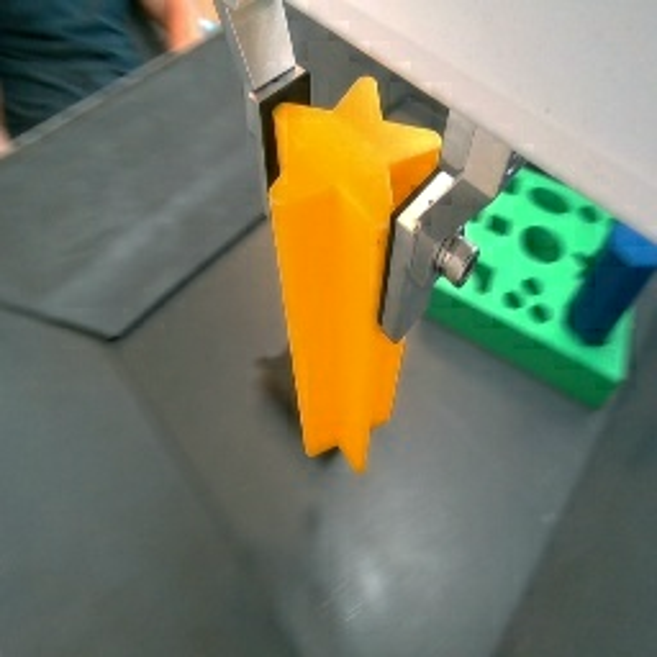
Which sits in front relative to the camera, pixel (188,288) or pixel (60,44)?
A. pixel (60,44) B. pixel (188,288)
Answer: B. pixel (188,288)
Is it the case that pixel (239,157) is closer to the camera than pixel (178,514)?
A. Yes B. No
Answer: B. No
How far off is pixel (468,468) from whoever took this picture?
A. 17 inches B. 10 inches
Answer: A. 17 inches
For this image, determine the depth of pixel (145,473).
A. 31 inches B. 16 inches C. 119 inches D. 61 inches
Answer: B. 16 inches
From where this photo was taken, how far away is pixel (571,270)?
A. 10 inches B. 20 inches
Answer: B. 20 inches
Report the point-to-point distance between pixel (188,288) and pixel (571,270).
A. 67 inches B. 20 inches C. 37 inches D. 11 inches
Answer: B. 20 inches
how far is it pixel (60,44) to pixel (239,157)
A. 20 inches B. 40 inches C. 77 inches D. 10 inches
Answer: A. 20 inches
